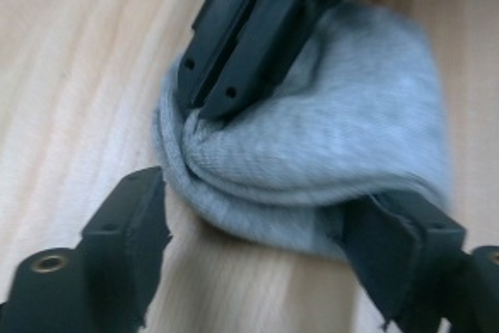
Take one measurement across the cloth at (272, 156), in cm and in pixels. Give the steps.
Physical size: about 7.1 cm
Edge pixels: (178, 191), (441, 96)
Size in the image = sqrt((441 - 178)^2 + (191 - 96)^2) = 280 px
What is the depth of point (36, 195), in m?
0.124
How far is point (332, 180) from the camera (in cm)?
8.0
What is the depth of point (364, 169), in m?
0.079
